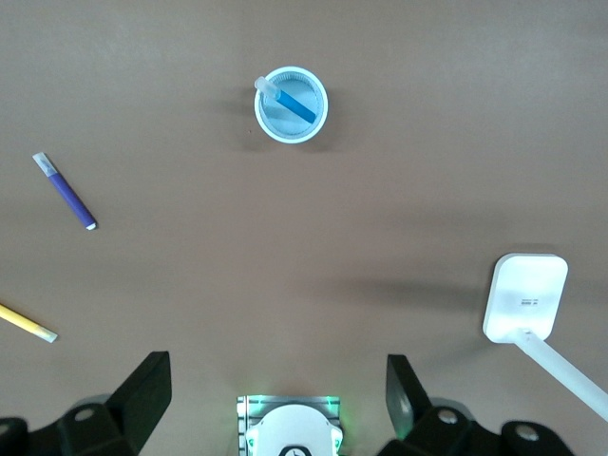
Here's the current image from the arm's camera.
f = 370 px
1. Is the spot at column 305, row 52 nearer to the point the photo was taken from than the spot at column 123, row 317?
yes
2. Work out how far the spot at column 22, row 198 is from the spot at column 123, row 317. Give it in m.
0.25 metres
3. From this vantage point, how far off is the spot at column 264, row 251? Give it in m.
0.61 metres
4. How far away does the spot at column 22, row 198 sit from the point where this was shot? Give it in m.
0.57 metres
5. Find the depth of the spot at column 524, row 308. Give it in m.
0.63 metres
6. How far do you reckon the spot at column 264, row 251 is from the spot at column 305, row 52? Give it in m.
0.31 metres
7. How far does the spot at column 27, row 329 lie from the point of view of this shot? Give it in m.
0.63 metres
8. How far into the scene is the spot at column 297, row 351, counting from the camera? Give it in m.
0.67 metres
